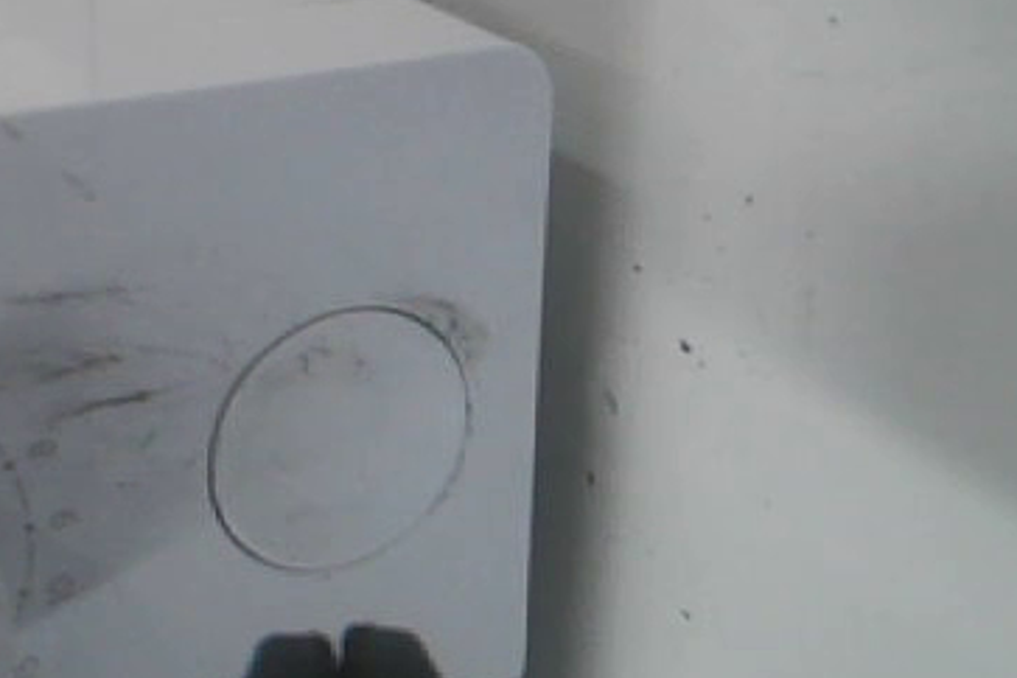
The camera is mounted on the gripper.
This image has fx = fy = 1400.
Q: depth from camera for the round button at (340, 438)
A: 0.17 m
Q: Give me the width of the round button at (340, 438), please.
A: 0.03 m
